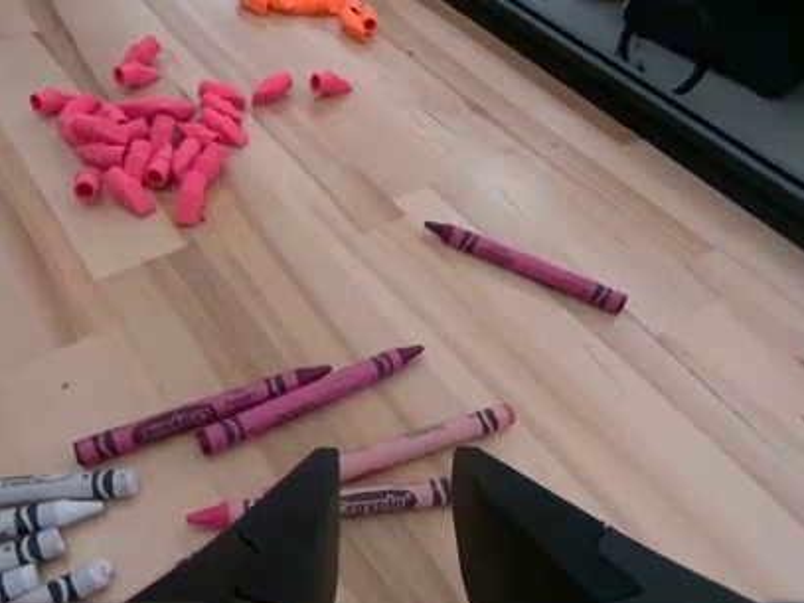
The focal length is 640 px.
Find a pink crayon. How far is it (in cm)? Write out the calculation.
Location: (579, 287)
Opposite edges: (425, 223), (624, 305)
Span in the image = sqrt((624 - 425)**2 + (305 - 223)**2) = 215 px
Real span ~ 9.1 cm
Depth = focal length * real span / span in the image = 640 * 9.1 / 215 = 27.1 cm
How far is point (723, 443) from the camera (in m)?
0.233
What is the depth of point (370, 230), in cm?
28.9
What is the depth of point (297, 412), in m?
0.223
